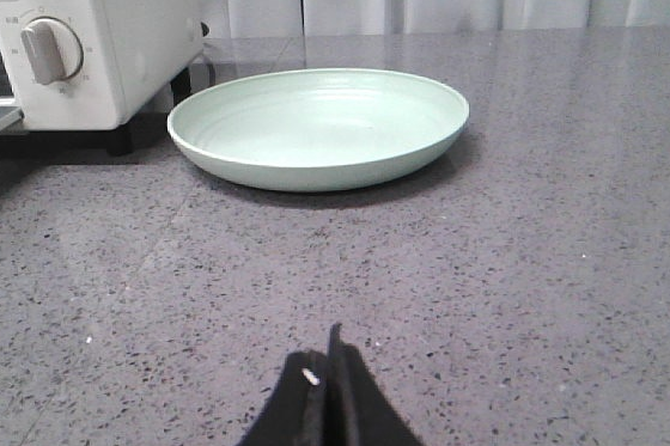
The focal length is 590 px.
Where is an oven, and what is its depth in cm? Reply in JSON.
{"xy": [49, 44], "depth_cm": 34.0}
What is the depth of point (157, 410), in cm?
20.4
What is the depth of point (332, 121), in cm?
43.6
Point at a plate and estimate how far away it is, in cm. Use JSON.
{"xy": [318, 128], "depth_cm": 42.6}
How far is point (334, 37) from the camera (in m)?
0.709
